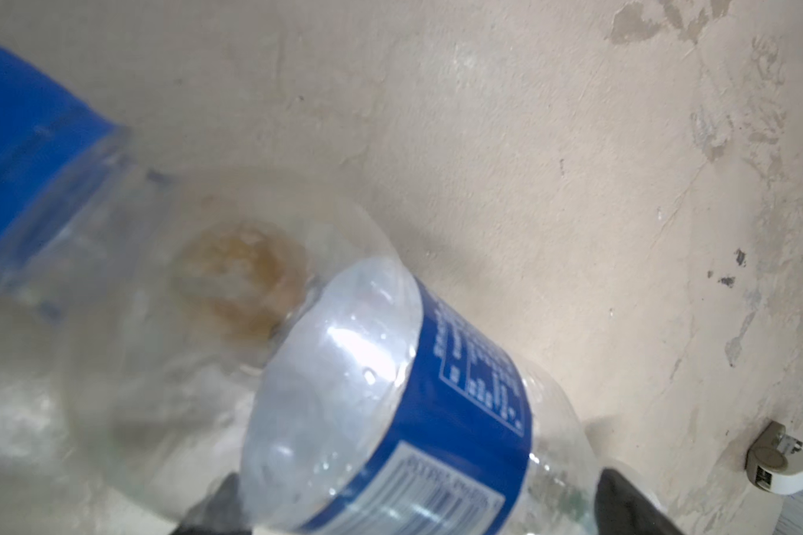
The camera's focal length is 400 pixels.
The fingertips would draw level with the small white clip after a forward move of 16.5 cm.
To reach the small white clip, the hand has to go right.
